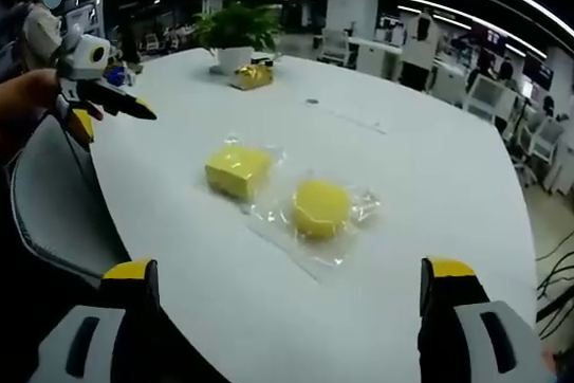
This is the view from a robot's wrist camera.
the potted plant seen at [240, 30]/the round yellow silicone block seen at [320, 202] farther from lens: the potted plant
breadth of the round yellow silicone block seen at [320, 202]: 7 cm
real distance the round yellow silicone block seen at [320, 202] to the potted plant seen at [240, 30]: 76 cm
